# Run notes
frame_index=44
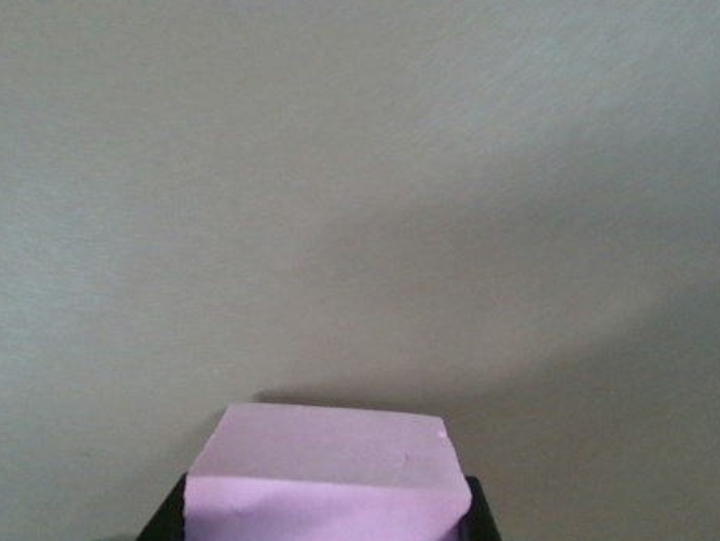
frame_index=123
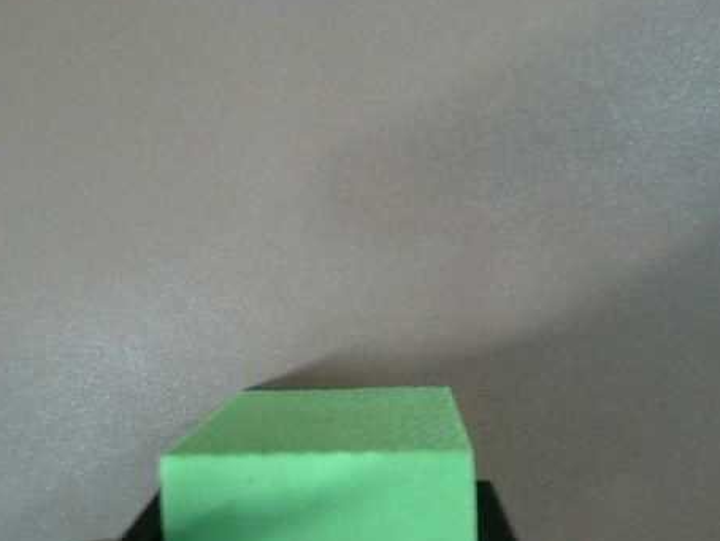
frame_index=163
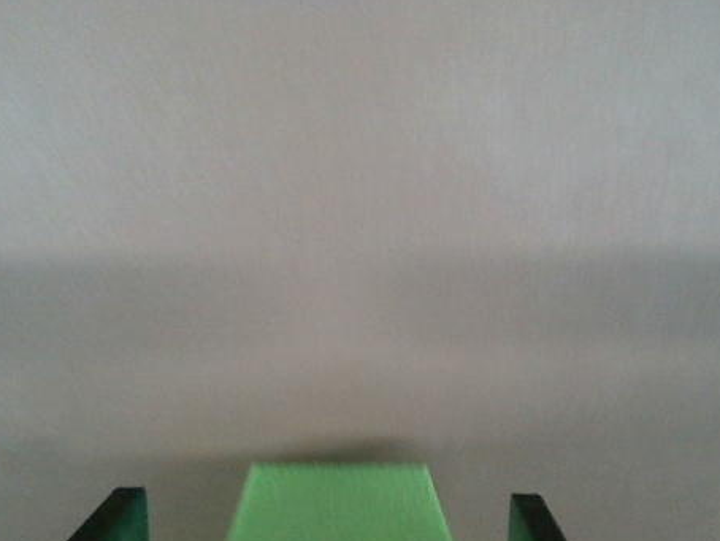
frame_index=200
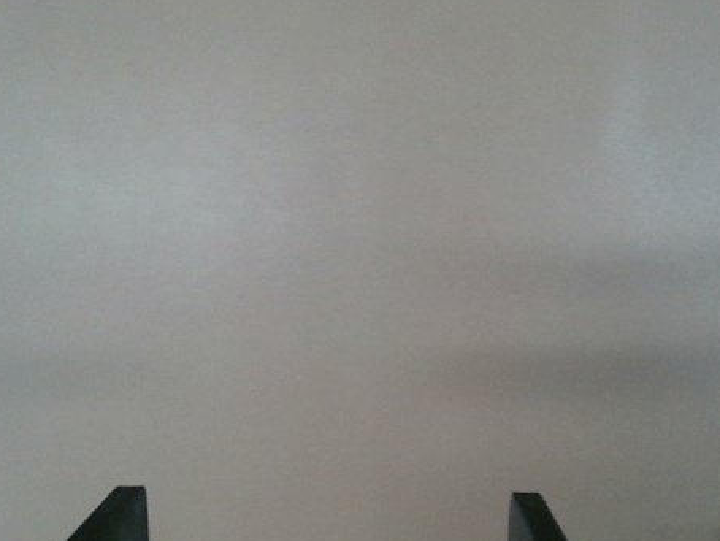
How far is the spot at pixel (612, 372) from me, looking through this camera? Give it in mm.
about 513 mm
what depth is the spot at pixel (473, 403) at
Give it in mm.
about 520 mm
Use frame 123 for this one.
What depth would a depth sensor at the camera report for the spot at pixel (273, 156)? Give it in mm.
about 176 mm
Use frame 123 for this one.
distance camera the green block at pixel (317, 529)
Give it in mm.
about 115 mm
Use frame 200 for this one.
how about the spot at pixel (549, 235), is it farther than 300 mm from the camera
yes
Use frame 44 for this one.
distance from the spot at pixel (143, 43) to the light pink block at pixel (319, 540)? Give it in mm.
about 151 mm
